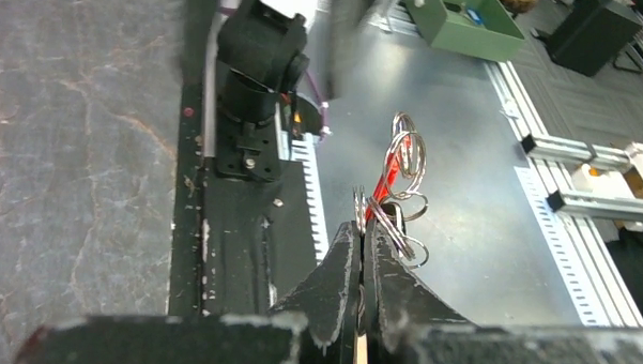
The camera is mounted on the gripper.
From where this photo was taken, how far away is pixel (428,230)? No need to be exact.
about 562 mm
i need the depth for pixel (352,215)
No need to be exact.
about 535 mm
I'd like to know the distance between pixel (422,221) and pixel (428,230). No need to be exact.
about 15 mm
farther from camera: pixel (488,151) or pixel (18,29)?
pixel (488,151)
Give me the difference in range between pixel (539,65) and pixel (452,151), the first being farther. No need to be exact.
about 2114 mm
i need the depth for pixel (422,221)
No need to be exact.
about 568 mm
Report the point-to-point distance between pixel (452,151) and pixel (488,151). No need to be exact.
about 76 mm
